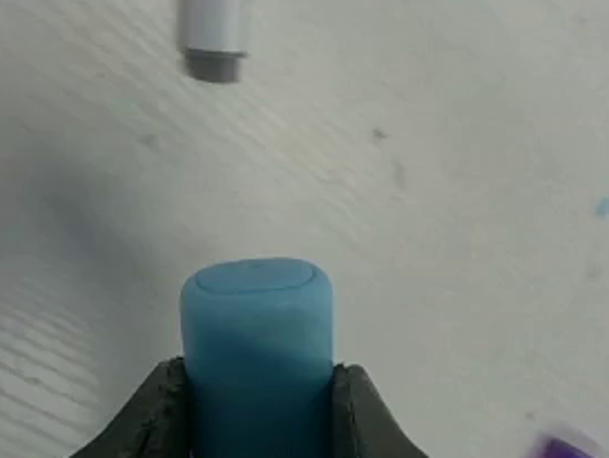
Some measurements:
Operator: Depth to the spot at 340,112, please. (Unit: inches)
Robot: 8.0 in
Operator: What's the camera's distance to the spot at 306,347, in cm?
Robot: 13.2 cm
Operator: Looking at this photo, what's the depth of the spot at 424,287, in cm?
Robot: 22.5 cm
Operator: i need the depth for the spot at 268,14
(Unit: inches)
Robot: 7.4 in
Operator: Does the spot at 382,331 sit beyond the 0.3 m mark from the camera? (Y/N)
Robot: N
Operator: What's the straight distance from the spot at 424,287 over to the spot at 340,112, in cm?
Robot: 5.3 cm
